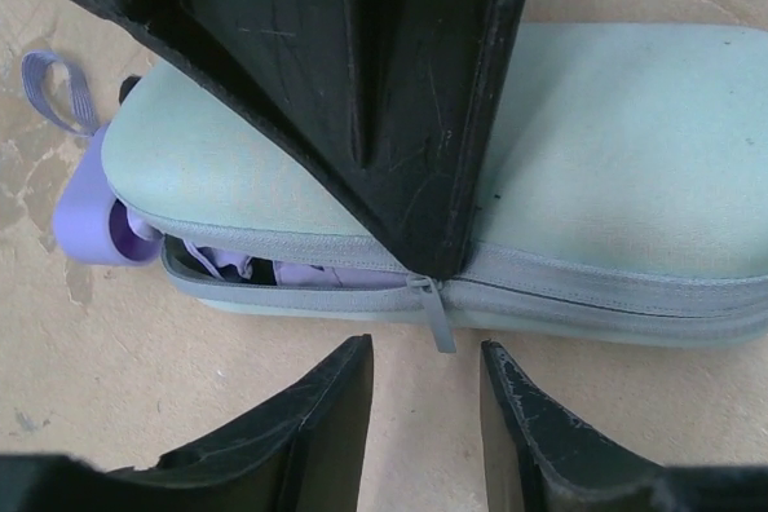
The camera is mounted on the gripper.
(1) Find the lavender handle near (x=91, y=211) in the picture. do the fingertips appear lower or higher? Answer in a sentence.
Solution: The fingertips are lower in the picture.
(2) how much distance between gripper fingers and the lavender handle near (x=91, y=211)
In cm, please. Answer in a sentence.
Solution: From the fingertips, the distance to the lavender handle near (x=91, y=211) comes to 11.2 centimetres.
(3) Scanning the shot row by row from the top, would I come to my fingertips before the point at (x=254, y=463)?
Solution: Yes.
